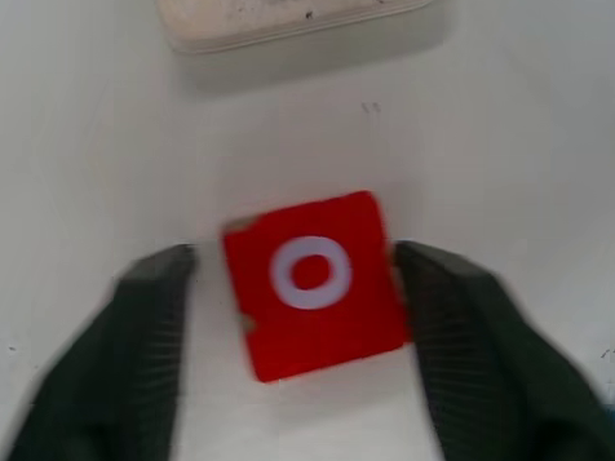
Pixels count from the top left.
Looking at this photo, would you say point (578, 81) is nearer to the camera than point (436, 409)? Reply YES or NO.
NO

Looking at this photo, would you say point (458, 276) is nearer to the camera than point (377, 255)? Reply YES or NO.
YES

Find the depth of point (398, 34).
4.4 inches

Depth to point (539, 115), please.
4.6 inches

I want to know how far point (398, 34) is from point (578, 81).
1.7 inches

what depth is point (268, 187) at
4.4 inches

